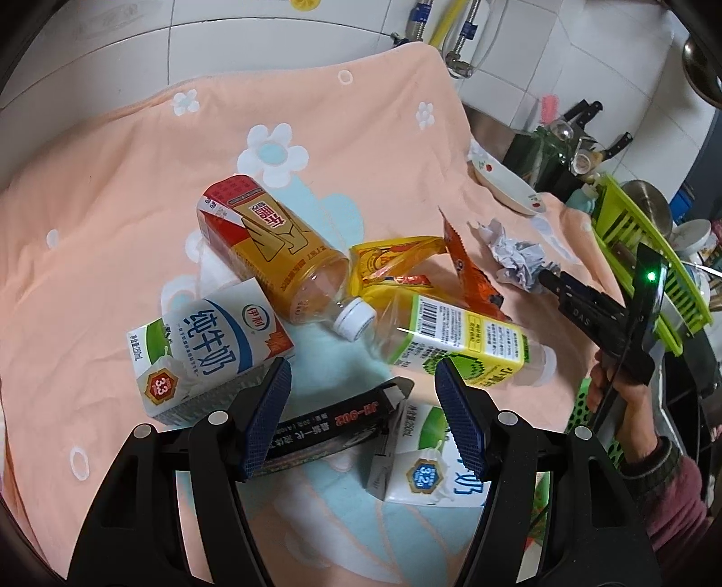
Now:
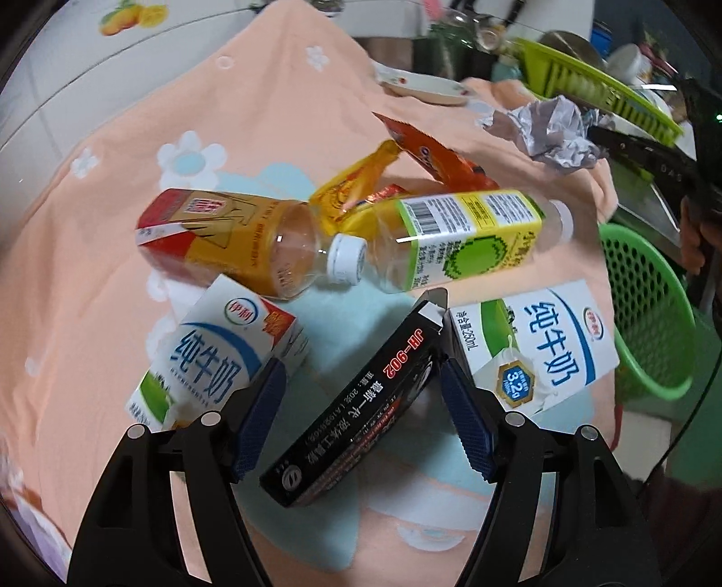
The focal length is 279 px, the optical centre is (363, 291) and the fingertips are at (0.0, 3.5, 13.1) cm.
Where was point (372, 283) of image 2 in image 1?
[365, 344]
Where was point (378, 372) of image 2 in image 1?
[331, 417]
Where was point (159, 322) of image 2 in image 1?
[183, 277]
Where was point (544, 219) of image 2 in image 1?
[527, 363]
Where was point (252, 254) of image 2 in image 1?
[285, 279]
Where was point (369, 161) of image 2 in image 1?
[417, 244]
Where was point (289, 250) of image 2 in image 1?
[314, 289]
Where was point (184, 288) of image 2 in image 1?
[217, 262]
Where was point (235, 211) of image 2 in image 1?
[289, 236]
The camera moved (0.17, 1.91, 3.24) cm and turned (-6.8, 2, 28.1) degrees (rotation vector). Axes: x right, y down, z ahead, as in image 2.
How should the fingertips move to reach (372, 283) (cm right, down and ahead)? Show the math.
Match in image 1: (365, 344)
Lens distortion: small
Corrected for the turn = (365, 344) rotated by (6.8, -2, -28.1) degrees = (372, 307)
Disparity in y = 307 − 283 = 24 px
Pixels from centre = 307 − 291 = 16 px
Depth = (focal length × move down − pixels from centre × move ahead) ÷ disparity = (279 × 1.91 − 16 × 3.24) ÷ 24 = (532.89 − 51.84) ÷ 24 = 481.05 ÷ 24 = 20.0 cm
Right of the camera = (x − centre x) × depth ÷ focal length = (372 − 363) × 20.0 ÷ 279 = 0.6 cm
Down from the camera = (y − centre y) × depth ÷ focal length = (283 − 291) × 20.0 ÷ 279 = -0.6 cm
Offset = (right, down, depth) − fingertips = (0.6, -0.6, 20.0) − (0.0, 3.5, 13.1) = (0.6, -4.1, 6.9) cm
Between the fingers? no
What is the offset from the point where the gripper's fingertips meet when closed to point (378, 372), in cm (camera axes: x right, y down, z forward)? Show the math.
Match in image 1: (331, 417)
Lens distortion: too large to triangulate
Estimated depth ≈ 11.9 cm
Right of the camera ≈ 0.7 cm
Down from the camera ≈ 3.6 cm
Offset = (right, down, depth) − fingertips = (0.7, 3.6, 11.9) − (0.0, 3.5, 13.1) = (0.7, 0.1, -1.2) cm
Between the fingers? yes
